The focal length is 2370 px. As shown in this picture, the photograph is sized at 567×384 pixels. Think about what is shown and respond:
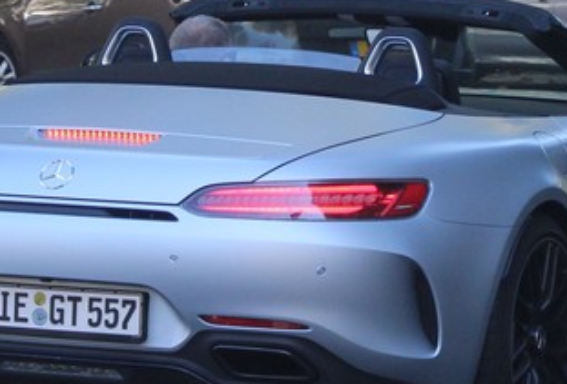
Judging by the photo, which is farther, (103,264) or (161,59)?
(161,59)

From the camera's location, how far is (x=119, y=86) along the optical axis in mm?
6541

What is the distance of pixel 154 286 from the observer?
582 centimetres

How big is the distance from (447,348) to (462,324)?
0.08 meters

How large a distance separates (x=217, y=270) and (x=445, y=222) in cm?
61

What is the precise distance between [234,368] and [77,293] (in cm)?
44

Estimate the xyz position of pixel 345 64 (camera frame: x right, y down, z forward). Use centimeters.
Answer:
(18, -37, 689)

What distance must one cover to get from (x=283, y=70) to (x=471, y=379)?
1075 millimetres

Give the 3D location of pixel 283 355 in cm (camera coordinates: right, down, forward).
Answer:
(0, 40, 582)

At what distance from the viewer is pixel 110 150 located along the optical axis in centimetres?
601

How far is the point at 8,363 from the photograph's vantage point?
6058 mm

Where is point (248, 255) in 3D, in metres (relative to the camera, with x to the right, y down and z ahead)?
(-0.08, 0.16, 5.75)

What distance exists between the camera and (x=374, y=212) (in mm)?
5838

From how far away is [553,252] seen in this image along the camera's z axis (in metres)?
6.50

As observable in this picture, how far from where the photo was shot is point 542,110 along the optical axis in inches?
289

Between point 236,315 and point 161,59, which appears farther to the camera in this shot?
point 161,59

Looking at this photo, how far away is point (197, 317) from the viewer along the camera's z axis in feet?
19.1

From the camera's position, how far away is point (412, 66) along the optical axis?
6501 millimetres

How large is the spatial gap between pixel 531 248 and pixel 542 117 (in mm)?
610

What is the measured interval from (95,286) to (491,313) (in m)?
1.03
